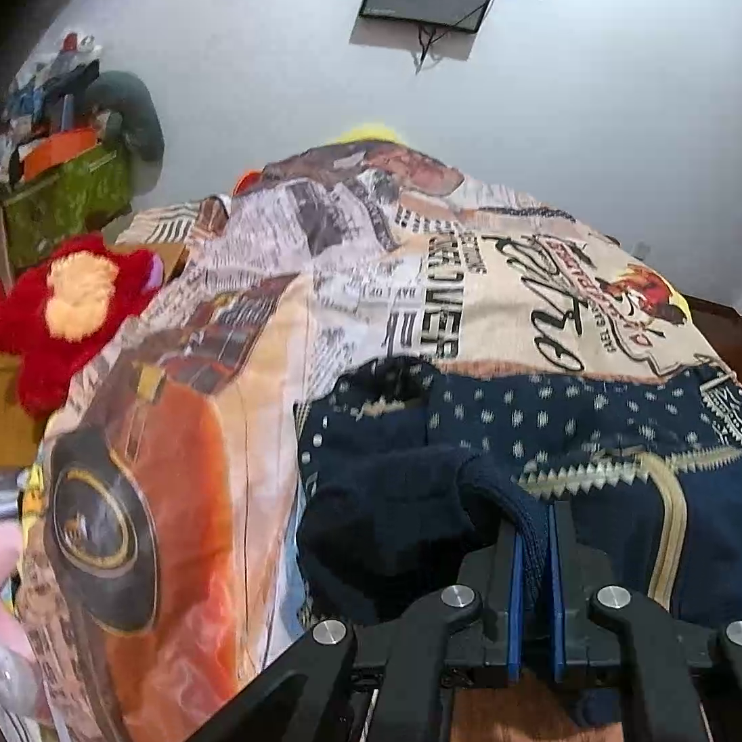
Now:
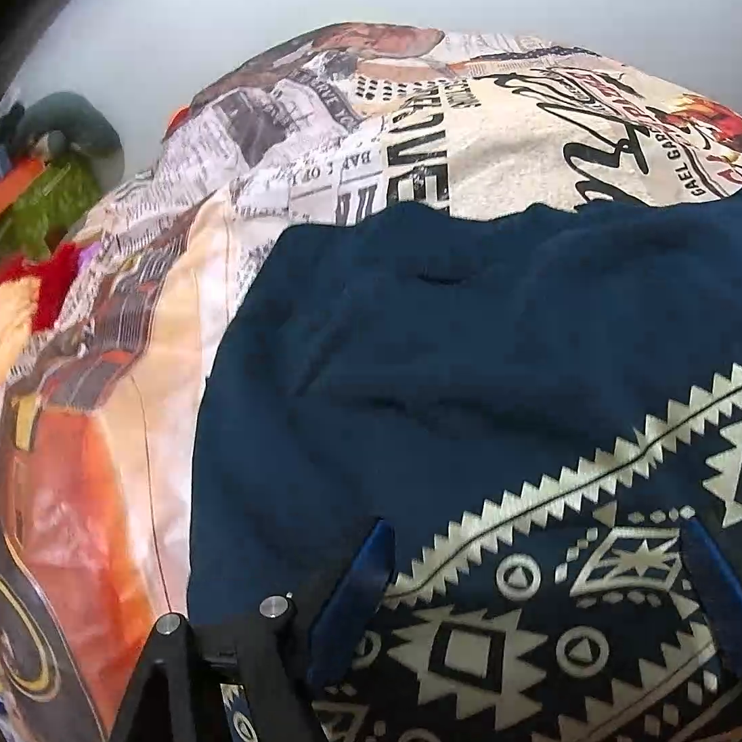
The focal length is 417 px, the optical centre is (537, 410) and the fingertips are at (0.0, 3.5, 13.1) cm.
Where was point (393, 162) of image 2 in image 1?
[428, 300]
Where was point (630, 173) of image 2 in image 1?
[569, 334]
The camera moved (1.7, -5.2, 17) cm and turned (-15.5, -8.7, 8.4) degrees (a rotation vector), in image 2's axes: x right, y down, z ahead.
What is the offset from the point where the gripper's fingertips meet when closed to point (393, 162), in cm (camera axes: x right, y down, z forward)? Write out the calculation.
Match in image 1: (428, 300)
Lens distortion: too large to triangulate
Depth ≈ 23.2 cm
Right of the camera ≈ -9.7 cm
Down from the camera ≈ -16.7 cm
Offset = (right, down, depth) − fingertips = (-9.7, -16.7, 23.2) − (0.0, 3.5, 13.1) = (-9.7, -20.2, 10.1) cm
Between the fingers? no
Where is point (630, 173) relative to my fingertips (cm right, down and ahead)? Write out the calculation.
Match in image 1: (569, 334)
Lens distortion: too large to triangulate
Depth ≈ 26.2 cm
Right of the camera ≈ 6.8 cm
Down from the camera ≈ -17.2 cm
Offset = (right, down, depth) − fingertips = (6.8, -17.2, 26.2) − (0.0, 3.5, 13.1) = (6.8, -20.7, 13.1) cm
Between the fingers? no
